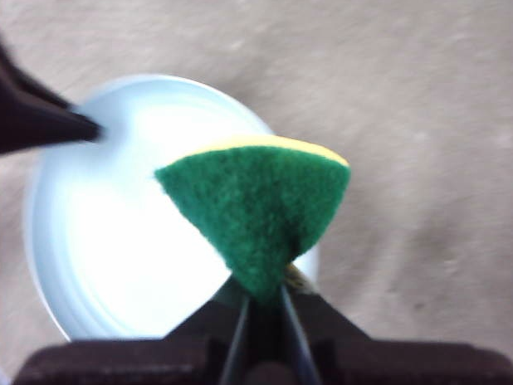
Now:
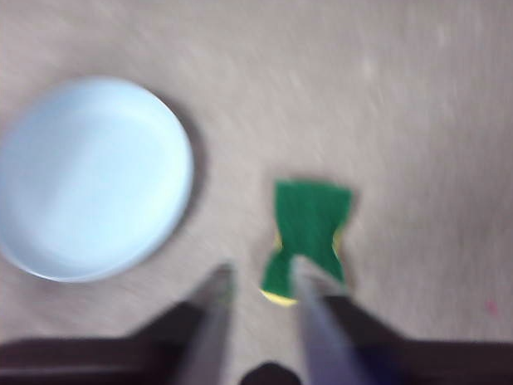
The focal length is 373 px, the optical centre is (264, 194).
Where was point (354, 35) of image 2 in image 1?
[489, 94]
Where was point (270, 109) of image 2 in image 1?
[387, 159]
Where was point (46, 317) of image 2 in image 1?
hidden
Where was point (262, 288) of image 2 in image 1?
hidden
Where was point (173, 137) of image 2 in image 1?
hidden
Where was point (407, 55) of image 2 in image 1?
out of view
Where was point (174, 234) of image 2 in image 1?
hidden
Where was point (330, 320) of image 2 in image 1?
on the gripper
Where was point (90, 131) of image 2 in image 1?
hidden
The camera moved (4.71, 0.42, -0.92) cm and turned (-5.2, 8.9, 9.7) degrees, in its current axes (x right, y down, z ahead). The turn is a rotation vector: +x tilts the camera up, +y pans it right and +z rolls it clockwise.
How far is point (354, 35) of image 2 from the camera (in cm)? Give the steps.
Same point in image 1: (489, 94)
Lens distortion: small
Corrected for the turn = (489, 94) rotated by (5.2, -8.9, -9.7) degrees = (401, 35)
Parallax in x = 401 - 354 = 47 px
Pixels from centre = 401 - 264 = 137 px
Depth = (focal length * move right - pixels from centre * move ahead) / parallax = (373 * 4.71 - 137 * (-0.92)) / 47 = (1756.83 - (-126.04)) / 47 = 1882.87 / 47 = 40.1 cm
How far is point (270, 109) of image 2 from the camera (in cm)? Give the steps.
Same point in image 1: (387, 159)
Lens distortion: small
Corrected for the turn = (387, 159) rotated by (5.2, -8.9, -9.7) degrees = (317, 111)
Parallax in x = 317 - 270 = 47 px
Pixels from centre = 317 - 264 = 53 px
Depth = (focal length * move right - pixels from centre * move ahead) / parallax = (373 * 4.71 - 53 * (-0.92)) / 47 = (1756.83 - (-48.76)) / 47 = 1805.59 / 47 = 38.4 cm
